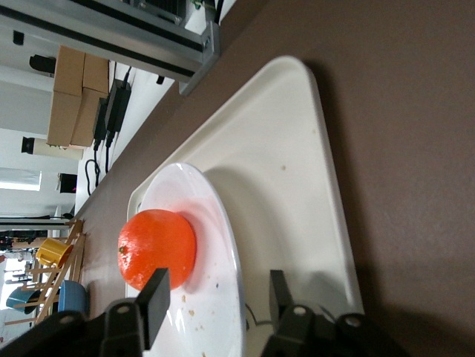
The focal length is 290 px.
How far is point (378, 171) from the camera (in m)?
0.135
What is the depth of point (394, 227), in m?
0.126
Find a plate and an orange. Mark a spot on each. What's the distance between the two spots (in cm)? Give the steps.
Plate: at (205, 320), depth ~ 22.7 cm
Orange: at (157, 239), depth ~ 23.0 cm
Gap in the image plane ~ 7.4 cm
Depth gap = 23.0 - 22.7 = 0.3 cm
Distance = sqrt(gap in the image plane**2 + depth gap**2) = sqrt(7.4**2 + 0.3**2) = 7.4 cm
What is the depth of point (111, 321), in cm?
10.7
